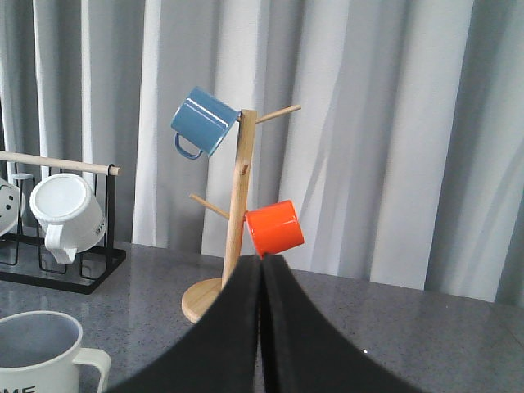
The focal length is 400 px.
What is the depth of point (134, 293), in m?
0.60
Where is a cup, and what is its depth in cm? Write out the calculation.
Pixel: (202, 119)
Edges: (177, 109), (221, 141)
Apparent span = sqrt((221 - 177)**2 + (141 - 109)**2) = 54 px
True span ~ 6.7 cm
Distance = focal length * true span / apparent span = 400 * 6.7 / 54 = 49.6 cm
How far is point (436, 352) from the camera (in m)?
0.55
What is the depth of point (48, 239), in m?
0.53
